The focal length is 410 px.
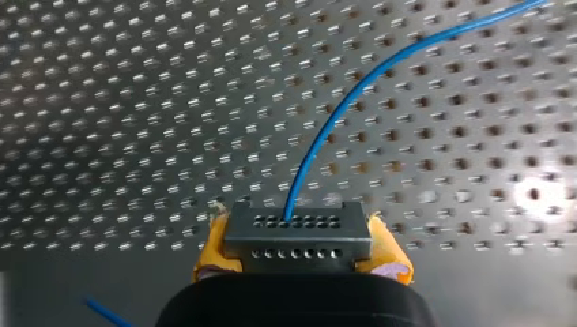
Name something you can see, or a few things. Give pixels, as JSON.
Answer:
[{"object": "connector", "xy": [297, 236]}]

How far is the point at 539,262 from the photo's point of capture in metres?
0.245

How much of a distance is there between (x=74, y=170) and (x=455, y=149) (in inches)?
10.41

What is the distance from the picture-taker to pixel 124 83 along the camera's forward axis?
293mm

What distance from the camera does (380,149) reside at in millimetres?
261

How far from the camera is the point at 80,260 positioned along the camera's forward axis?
0.988ft

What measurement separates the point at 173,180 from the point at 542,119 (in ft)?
0.781

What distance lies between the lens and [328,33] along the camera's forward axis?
0.875 ft

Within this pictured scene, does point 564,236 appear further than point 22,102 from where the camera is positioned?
No

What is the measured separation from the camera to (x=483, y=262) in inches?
9.86

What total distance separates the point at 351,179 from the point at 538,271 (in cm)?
12.3

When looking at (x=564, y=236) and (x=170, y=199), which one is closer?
(x=564, y=236)

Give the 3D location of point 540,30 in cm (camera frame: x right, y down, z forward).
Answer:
(14.9, -8.6, 24.4)

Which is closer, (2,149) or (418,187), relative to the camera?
(418,187)

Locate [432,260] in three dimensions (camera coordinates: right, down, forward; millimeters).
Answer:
(88, 53, 256)

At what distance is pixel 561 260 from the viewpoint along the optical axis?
0.243m

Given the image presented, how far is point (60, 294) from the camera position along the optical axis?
1.000 ft

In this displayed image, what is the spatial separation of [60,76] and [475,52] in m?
0.286
